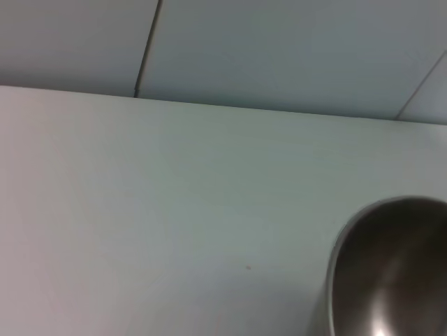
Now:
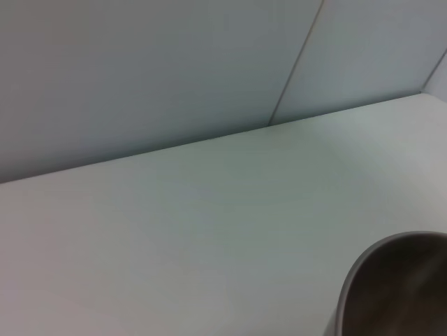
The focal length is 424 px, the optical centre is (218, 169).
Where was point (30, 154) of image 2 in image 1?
[234, 92]
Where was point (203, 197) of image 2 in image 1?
[345, 151]
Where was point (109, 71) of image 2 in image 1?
[303, 43]
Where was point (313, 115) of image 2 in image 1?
[430, 124]
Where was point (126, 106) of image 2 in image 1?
[302, 73]
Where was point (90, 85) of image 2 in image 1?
[288, 50]
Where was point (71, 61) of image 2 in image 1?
[285, 30]
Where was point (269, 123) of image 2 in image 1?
[394, 120]
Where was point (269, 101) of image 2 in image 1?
[400, 100]
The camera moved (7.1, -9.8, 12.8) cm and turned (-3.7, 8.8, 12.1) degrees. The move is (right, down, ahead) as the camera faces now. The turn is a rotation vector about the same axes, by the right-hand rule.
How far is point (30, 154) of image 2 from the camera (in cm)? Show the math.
Same point in image 1: (234, 92)
Lens distortion: small
Without the rotation = (234, 92) rotated by (3.7, -8.8, -12.1) degrees = (149, 68)
Disparity in x = 149 - 30 = 119 px
Pixels from centre = 149 - 218 = -69 px
Depth = (focal length * move right - pixels from centre * move ahead) / disparity = (424 * 7.1 - (-69) * 12.8) / 119 = (3010.4 - (-883.2)) / 119 = 3893.6 / 119 = 32.7 cm
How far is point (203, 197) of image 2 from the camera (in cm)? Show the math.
Same point in image 1: (345, 151)
Lens distortion: small
Without the rotation = (345, 151) rotated by (3.7, -8.8, -12.1) degrees = (268, 106)
Disparity in y = 106 - 197 = -91 px
Pixels from centre = 106 - 169 = -63 px
Depth = (focal length * move down - pixels from centre * move ahead) / disparity = (424 * (-9.8) - (-63) * 12.8) / (-91) = (-4155.2 - (-806.4)) / (-91) = -3348.8 / (-91) = 36.8 cm
